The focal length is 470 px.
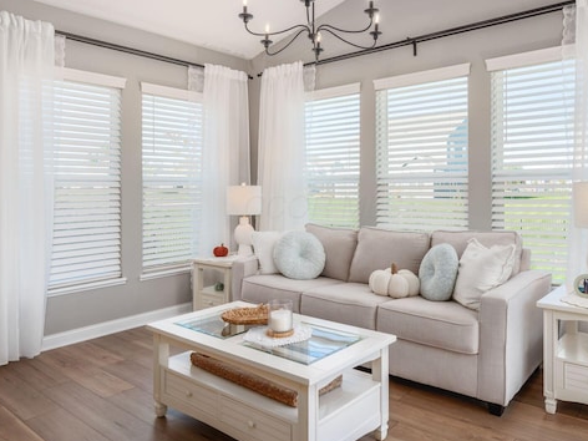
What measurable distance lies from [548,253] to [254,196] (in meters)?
2.48

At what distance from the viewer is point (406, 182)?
13.0 ft

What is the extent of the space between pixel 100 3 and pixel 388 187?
2.78m

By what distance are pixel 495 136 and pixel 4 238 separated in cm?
357

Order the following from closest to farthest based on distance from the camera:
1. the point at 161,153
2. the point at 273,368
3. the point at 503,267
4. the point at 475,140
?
the point at 273,368
the point at 503,267
the point at 475,140
the point at 161,153

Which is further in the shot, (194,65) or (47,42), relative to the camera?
(194,65)

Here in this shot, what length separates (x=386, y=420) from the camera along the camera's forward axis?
2318 mm

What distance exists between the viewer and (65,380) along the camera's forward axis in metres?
3.14

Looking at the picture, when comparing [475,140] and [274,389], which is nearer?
[274,389]

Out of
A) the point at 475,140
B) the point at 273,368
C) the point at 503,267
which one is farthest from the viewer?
the point at 475,140

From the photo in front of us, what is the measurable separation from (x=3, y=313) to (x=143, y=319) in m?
1.22

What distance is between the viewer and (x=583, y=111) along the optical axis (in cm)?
291

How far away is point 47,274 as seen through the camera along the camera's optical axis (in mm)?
3596

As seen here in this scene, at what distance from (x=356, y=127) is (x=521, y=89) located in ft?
4.82

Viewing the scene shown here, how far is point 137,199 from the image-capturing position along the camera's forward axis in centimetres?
425

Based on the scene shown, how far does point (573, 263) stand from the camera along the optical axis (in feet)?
9.78

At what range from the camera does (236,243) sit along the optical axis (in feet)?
16.0

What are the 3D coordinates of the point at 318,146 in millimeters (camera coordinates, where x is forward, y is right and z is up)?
(4583, 243, 730)

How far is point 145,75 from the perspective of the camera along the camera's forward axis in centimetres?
426

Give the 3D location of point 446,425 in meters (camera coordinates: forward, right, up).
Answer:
(2.42, 0.79, -1.06)

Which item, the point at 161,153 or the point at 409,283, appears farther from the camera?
the point at 161,153

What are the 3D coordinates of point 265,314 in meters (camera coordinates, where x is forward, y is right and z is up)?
(2.54, -0.15, -0.50)

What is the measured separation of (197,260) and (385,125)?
6.75 ft
